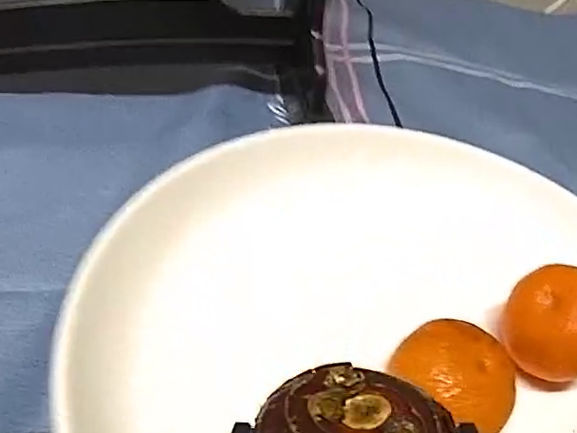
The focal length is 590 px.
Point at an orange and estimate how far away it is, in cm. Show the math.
Pixel: (447, 359)
Edges: (412, 332), (511, 407)
Apparent size = √((511 − 412)² + (407 − 332)²) = 124 px
Physical size ≈ 4.1 cm
Distance = focal length × physical size / apparent size = 590 × 4.1 / 124 = 19.5 cm
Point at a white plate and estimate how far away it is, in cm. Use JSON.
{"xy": [273, 256], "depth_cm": 23.6}
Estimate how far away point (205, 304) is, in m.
0.21
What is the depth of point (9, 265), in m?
0.22
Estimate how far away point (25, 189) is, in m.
0.25
